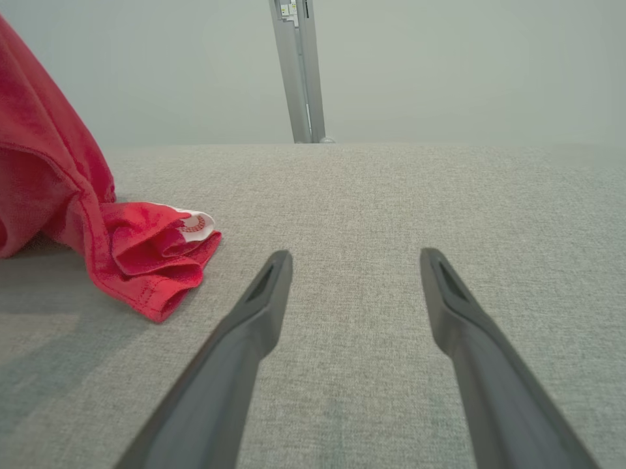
Q1. distance camera pixel [204, 19]
Round it.
A1. 60 cm.

Q2. Which is the more distant of pixel [390, 62] and pixel [313, 198]?
A2. Pixel [390, 62].

Q3. In this photo, does pixel [322, 196] lie less than 20 cm from the point the shot was taken from? Return a boolean.
A3. False

Q4. 30 cm: is pixel [304, 267] farther than that from the camera? Return a boolean.
A4. False

Q5. is the camera less than 30 cm away from pixel [291, 87]
Return a boolean.
A5. False

Q6. How far is pixel [322, 196] away from pixel [204, 19]? Round it.
A6. 52 cm.

Q7. Could you estimate how far pixel [223, 191] is from the camera? Round it.
A7. 31 cm.

